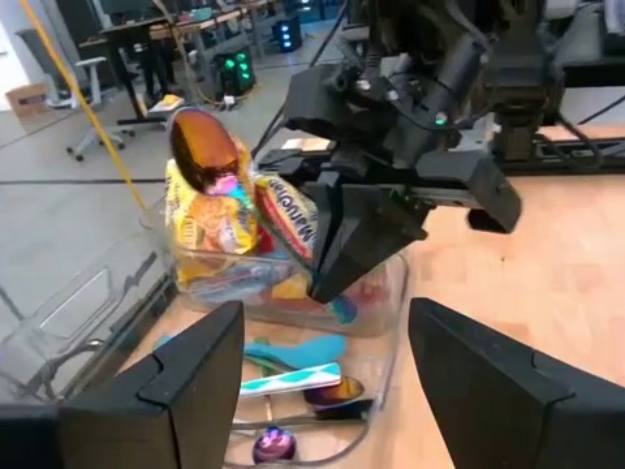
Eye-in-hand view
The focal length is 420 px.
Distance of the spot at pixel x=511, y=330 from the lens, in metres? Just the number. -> 0.36
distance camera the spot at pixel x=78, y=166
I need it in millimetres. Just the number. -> 3577
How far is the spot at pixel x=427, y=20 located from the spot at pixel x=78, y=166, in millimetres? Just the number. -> 3985
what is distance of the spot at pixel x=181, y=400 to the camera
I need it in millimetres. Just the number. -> 61
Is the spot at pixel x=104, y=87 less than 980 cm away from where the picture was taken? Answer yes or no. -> yes
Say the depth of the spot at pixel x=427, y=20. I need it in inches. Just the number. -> 10
